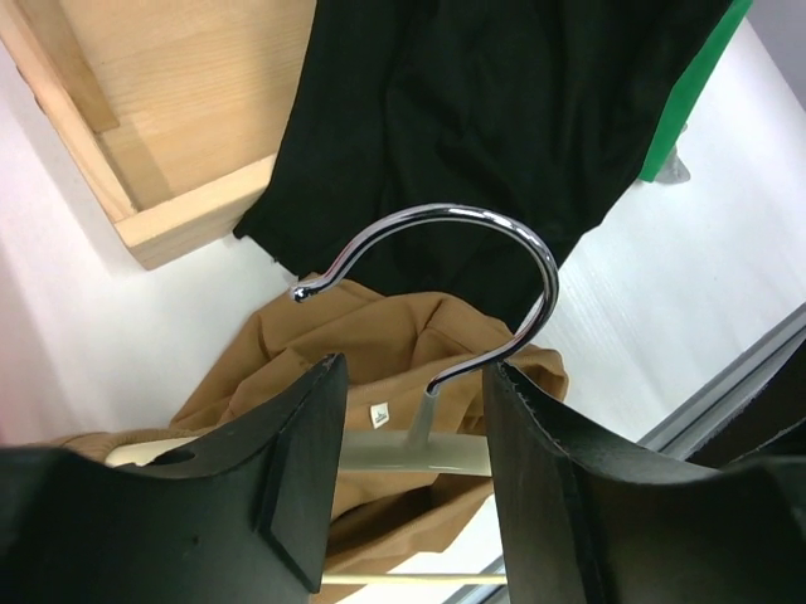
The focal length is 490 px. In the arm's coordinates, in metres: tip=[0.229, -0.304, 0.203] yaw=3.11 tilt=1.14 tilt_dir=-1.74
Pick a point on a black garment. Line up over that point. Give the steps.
Black garment: pixel (516, 107)
Spot straight below the gripper: (332, 400)
Gap right in the picture ≈ 0.116 m
Gap up in the picture ≈ 0.207 m
Picture right, in the arm's axes = (cos(yaw), sin(yaw)) = (cos(3.11), sin(3.11)) = (-1.000, 0.032)
Picture up, in the arm's axes = (-sin(yaw), cos(yaw)) = (-0.032, -1.000)
Move = gap right × picture right + gap up × picture up = 0.116 × (-1.000, 0.032) + 0.207 × (-0.032, -1.000) = (-0.123, -0.203) m
Goal = tip + move = (0.229, -0.304) + (-0.123, -0.203) = (0.106, -0.507) m
Distance to move = √((-0.123)² + (-0.203)²) = 0.237 m
Lined up to begin with (within 0.02 m)? 0.237 ≥ 0.02, so no
